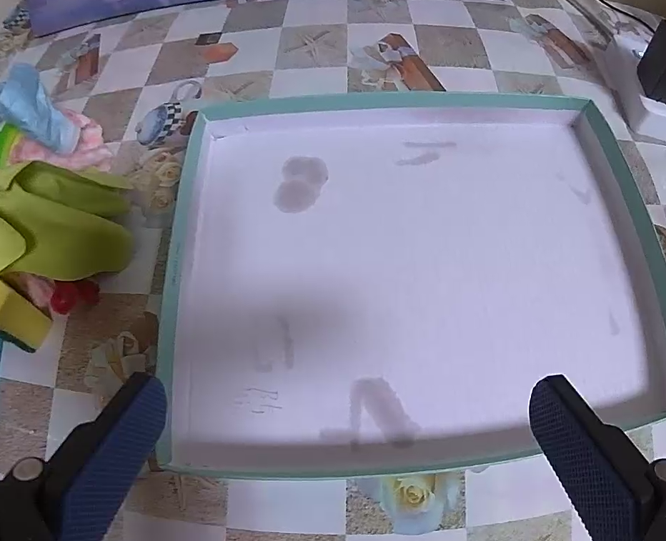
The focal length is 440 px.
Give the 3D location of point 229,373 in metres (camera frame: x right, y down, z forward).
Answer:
(-0.058, 0.058, 0.236)

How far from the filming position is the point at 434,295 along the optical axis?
0.815ft

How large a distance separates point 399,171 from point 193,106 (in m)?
0.181

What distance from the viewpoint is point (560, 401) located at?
8.8 cm

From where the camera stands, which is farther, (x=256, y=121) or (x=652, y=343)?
(x=256, y=121)

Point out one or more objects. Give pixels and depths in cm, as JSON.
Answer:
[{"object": "shallow teal-rimmed white tray", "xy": [633, 202], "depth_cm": 24.5}]

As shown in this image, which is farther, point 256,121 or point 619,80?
point 619,80

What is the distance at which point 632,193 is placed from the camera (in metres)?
0.245

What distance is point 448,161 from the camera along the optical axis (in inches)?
11.38

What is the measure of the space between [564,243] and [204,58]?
0.340m

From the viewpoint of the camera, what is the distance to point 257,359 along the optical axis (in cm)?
23.8

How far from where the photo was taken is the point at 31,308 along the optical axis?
0.225m

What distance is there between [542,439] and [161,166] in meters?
0.302

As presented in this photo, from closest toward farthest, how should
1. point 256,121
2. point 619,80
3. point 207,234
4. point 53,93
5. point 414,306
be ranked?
point 414,306, point 207,234, point 256,121, point 619,80, point 53,93

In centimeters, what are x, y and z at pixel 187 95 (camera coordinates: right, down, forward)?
(-12.5, -14.8, 34.0)

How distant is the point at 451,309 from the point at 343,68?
0.221 m

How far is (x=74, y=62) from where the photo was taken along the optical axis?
0.386m

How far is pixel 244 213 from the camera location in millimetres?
279
